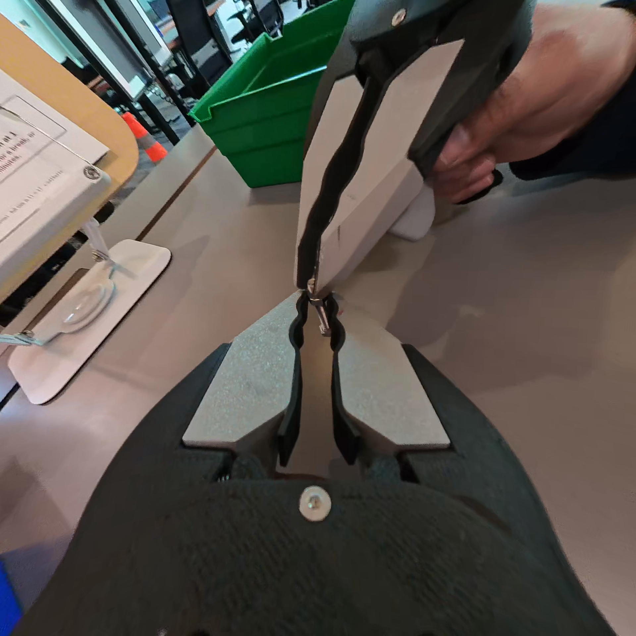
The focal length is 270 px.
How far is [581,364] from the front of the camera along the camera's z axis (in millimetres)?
143

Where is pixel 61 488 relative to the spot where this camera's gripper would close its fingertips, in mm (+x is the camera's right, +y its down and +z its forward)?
(-213, 157, 70)

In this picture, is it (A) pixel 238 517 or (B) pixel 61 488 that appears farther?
(B) pixel 61 488

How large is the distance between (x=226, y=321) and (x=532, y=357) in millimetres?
235

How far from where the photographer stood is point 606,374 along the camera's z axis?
0.449 ft

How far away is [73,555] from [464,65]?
0.158 meters

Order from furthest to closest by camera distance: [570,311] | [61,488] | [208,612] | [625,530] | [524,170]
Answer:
[61,488] > [524,170] > [570,311] > [625,530] > [208,612]

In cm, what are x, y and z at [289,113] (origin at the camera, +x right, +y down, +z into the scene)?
(-2.8, -19.9, 26.0)

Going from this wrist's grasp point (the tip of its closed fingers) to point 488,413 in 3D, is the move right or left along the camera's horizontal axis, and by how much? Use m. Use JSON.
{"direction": "right", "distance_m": 0.094}

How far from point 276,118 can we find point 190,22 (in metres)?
2.965

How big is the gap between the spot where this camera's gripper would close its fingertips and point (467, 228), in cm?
14.7

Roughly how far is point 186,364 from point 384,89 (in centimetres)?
24.3

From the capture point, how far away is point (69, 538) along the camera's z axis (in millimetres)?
196

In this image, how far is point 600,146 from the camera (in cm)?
16.2

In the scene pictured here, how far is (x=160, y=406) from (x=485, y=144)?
176mm

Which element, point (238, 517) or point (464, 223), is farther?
point (464, 223)

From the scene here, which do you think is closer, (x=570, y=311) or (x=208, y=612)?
(x=208, y=612)

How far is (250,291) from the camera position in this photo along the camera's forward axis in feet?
0.870

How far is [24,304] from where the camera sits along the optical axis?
1.110 m

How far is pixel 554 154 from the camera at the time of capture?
17.7 cm

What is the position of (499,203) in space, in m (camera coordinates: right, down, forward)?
(0.147, -0.093, 0.216)

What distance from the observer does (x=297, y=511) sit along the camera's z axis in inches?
1.93

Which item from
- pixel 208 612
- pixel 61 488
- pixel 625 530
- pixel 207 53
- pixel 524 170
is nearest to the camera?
pixel 208 612

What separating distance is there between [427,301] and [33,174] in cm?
34.3

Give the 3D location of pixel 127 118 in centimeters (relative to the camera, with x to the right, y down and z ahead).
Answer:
(-101.5, -106.3, 142.3)

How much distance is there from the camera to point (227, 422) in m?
0.068

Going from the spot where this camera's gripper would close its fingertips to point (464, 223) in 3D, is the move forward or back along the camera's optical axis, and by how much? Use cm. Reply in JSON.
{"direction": "forward", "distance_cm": 6.5}
